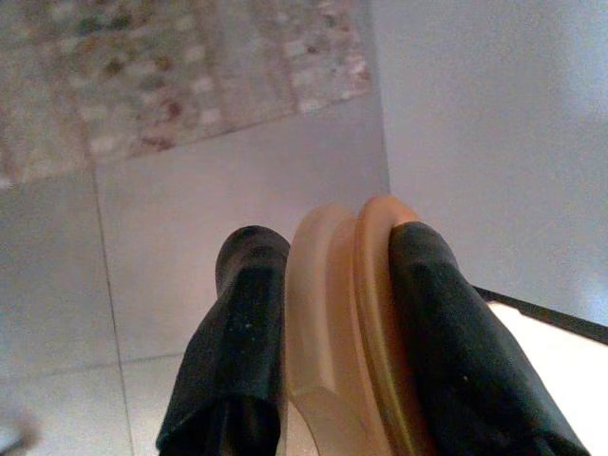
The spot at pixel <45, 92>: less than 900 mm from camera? Yes.
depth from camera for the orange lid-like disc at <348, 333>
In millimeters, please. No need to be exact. 66
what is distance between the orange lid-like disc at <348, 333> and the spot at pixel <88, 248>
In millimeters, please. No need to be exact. 697
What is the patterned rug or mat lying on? It is lying on the pale tiled floor.
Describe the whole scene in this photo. Two black gripper fingers come up from the bottom of the photo, with a rounded, orange-tan object between them. Behind them is a pale tiled floor with a patterned, multicoloured rug or mat at the upper left. A plain grey surface fills the upper right, with a bright white area below it.
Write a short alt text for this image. Black gripper fingers on either side of a rounded orange-tan object above a tiled floor.
